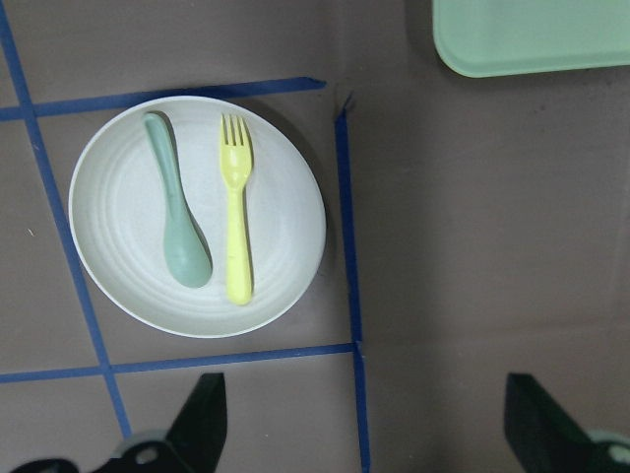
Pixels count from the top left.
[request] Do you think the surface at x=452, y=330 or the fork near x=237, y=218 is closer to the camera?
[reply] fork near x=237, y=218
[request] The spoon near x=175, y=211 to the plate near x=119, y=218, how far (inches)?
[reply] 2.0
[request] How far does the camera sit from the plate near x=119, y=218 (inches)?
[reply] 15.3
[request] Using depth, how far is the fork near x=237, y=218 from the surface at x=513, y=293 (inches)?
[reply] 10.2
[request] Which is closer to where the photo was taken from, the surface at x=513, y=293 or the surface at x=552, y=114?
[reply] surface at x=552, y=114
[request] Find the depth of the spoon near x=175, y=211. In inches, please.
[reply] 14.9
[request] The surface at x=430, y=121 — depth (inches)?
[reply] 14.5
